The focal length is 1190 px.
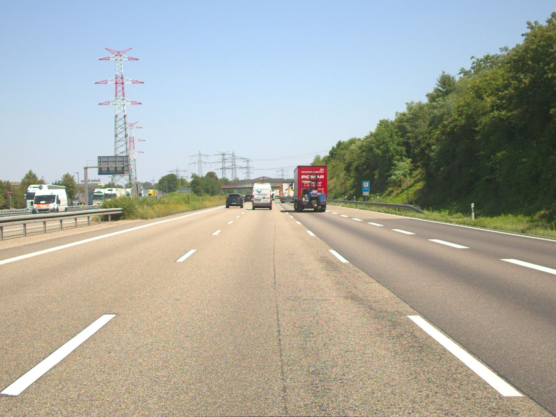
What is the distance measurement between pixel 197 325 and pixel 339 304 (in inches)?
129

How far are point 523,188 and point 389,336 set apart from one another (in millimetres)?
54486

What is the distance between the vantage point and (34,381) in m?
9.75

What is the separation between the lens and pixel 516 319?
14929mm

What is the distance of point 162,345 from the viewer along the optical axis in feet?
40.2

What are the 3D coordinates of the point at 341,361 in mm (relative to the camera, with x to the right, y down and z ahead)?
(587, 1418, 11103)

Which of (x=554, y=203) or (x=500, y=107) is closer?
(x=554, y=203)

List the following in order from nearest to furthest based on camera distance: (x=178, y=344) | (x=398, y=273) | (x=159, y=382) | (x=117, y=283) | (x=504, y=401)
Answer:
(x=504, y=401)
(x=159, y=382)
(x=178, y=344)
(x=117, y=283)
(x=398, y=273)

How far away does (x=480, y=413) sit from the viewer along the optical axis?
852 centimetres

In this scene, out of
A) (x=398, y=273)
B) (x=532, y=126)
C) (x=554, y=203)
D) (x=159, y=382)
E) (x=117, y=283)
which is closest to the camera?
(x=159, y=382)

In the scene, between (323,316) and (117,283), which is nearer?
(323,316)

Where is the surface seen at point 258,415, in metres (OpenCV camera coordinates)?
(-0.14, 1.44, 8.36)

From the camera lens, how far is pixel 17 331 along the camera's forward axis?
13.7m

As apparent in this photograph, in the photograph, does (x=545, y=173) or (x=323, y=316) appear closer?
(x=323, y=316)

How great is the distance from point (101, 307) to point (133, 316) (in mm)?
1456

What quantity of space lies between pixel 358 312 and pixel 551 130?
190ft

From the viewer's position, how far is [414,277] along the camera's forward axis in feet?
73.8

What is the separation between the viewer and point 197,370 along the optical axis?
1051cm

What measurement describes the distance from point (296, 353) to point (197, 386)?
7.32 feet

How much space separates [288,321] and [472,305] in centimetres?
303

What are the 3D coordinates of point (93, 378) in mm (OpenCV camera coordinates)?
(-1549, 1420, 9980)

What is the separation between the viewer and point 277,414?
8399mm

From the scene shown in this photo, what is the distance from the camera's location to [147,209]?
72901 millimetres
